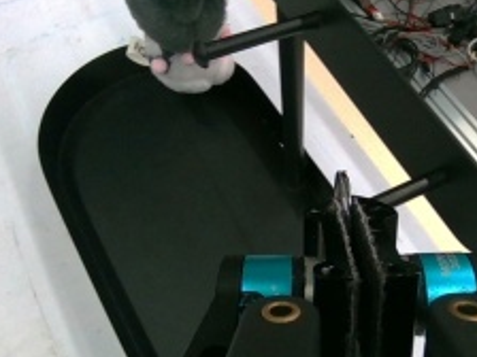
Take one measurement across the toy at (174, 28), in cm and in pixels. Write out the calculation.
Physical size ~ 4.5 cm
Endpoints: (143, 31), (224, 24)
Size in the image = sqrt((224 - 143)**2 + (31 - 24)**2) = 81 px
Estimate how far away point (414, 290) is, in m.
0.080
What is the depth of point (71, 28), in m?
0.385
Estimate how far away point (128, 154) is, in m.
0.334
